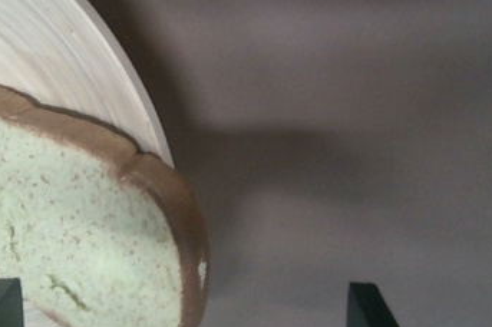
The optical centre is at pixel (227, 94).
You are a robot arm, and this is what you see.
Q1. Please determine the vector pointing from the gripper's fingertips to the bread, with components in millimetres along the camera axes (x right, y down, z forward).
A1. (-54, -6, 86)

